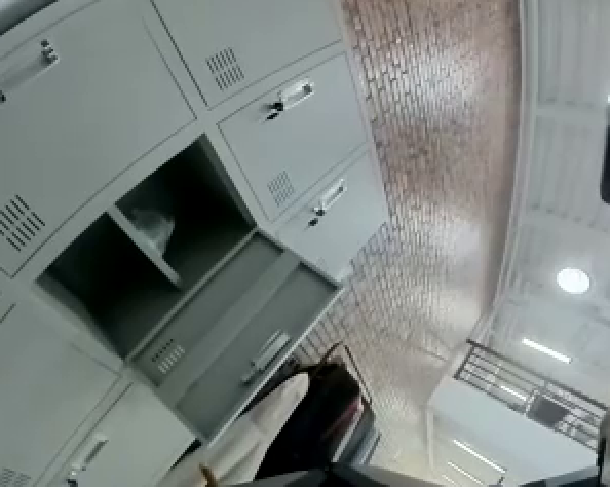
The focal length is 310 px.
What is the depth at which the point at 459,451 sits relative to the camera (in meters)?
4.007

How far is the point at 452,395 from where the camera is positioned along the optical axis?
13.519ft

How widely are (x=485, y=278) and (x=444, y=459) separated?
3147 mm

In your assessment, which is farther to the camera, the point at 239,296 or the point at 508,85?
the point at 508,85

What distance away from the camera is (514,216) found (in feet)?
13.785

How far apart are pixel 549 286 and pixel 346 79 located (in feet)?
17.707

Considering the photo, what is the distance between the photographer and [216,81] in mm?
597

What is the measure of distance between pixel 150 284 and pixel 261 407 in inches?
30.72

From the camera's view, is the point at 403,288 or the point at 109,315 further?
the point at 403,288

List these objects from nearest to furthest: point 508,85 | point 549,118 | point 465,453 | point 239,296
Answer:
point 239,296, point 508,85, point 549,118, point 465,453

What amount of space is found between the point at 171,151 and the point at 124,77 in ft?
0.505

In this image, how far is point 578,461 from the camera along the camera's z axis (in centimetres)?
275.9

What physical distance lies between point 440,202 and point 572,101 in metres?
2.504

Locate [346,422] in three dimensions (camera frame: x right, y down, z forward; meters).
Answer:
(0.189, 0.835, 1.280)

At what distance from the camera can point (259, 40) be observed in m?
0.632

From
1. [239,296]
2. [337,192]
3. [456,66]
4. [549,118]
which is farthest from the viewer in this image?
[549,118]

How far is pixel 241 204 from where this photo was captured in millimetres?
722

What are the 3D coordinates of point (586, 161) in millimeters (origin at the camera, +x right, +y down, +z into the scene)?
(3487, -1253, 3138)

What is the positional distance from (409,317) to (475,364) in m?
2.941

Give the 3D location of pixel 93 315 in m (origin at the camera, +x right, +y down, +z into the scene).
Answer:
(-0.543, 0.158, 0.701)

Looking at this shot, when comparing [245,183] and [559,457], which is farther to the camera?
[559,457]

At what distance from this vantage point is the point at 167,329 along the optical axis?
0.634 meters

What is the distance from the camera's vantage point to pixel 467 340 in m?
4.779
